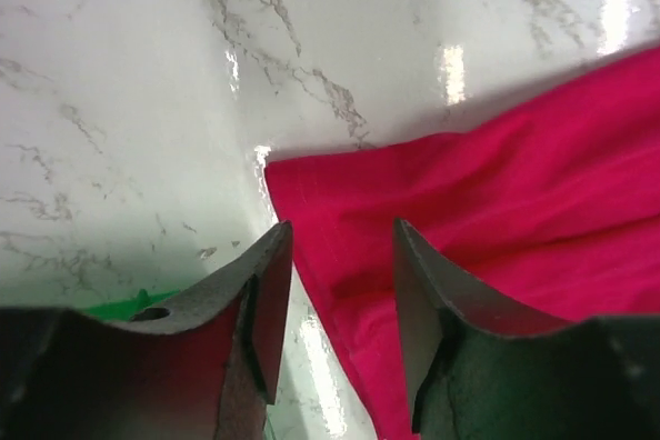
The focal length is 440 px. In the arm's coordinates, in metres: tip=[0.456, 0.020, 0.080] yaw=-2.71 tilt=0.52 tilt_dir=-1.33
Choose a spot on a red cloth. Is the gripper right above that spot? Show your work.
Red cloth: pixel (559, 201)
Where the gripper would land: (327, 168)
Offset right in the picture ≈ 0.123 m
Offset up in the picture ≈ -0.026 m
Picture right, in the arm's axes = (cos(yaw), sin(yaw)) = (cos(-2.71), sin(-2.71)) = (-0.908, -0.418)
Picture up, in the arm's axes = (-sin(yaw), cos(yaw)) = (0.418, -0.908)
Move = offset right · picture right + offset up · picture up = 0.123 · (-0.908, -0.418) + (-0.026) · (0.418, -0.908) = (-0.123, -0.028) m
Target = tip + move = (0.456, 0.020) + (-0.123, -0.028) = (0.333, -0.008) m
Distance to move = √((-0.123)² + (-0.028)²) = 0.126 m
Lined up (within 0.02 m)? 0.126 ≥ 0.02, so no
